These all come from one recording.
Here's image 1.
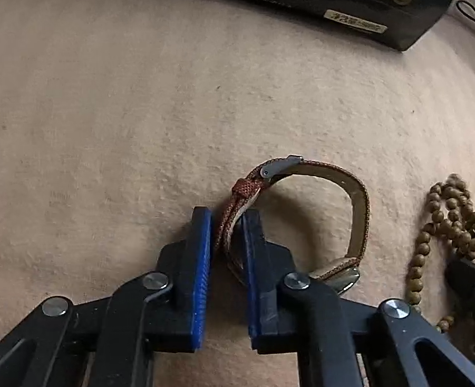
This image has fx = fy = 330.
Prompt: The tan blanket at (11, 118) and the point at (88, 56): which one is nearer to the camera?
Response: The tan blanket at (11, 118) sits closer.

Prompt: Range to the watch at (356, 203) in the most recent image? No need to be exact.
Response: The watch at (356, 203) in the most recent image sits about 5 inches away.

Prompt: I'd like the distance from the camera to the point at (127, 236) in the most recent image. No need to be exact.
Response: 5 inches.

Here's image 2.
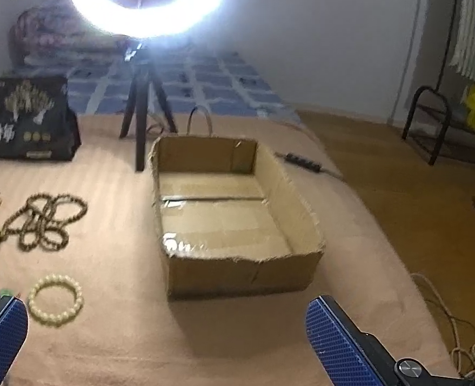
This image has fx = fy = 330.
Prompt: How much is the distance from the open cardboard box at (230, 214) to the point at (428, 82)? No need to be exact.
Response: Approximately 87 inches.

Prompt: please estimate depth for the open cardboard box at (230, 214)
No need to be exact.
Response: 18 inches or so.

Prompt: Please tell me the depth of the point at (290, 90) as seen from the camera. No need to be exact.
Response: Estimated at 74 inches.

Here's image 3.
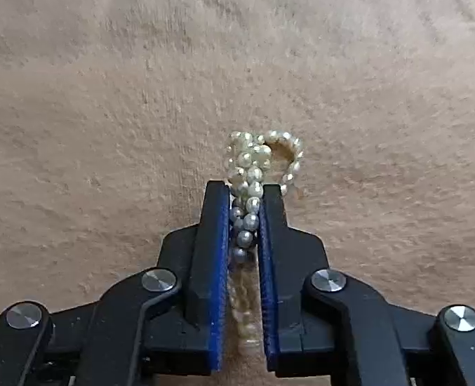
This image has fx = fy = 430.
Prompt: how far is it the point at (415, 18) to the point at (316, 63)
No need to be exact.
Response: Just about 2 inches.

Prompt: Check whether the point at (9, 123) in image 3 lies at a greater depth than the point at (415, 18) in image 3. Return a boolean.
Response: False

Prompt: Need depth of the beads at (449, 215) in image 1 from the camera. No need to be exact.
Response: Close to 6 inches.

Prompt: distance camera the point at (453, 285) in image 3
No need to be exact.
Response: That's 6 inches.

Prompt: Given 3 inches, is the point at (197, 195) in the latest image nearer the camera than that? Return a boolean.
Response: False

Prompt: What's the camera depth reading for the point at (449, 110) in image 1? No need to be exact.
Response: Its depth is about 7 inches.

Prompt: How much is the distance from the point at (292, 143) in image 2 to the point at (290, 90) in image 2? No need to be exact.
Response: Around 51 inches.

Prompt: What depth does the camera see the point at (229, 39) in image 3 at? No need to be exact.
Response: About 6 inches.

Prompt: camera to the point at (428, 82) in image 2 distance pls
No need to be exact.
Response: 78 inches or so.

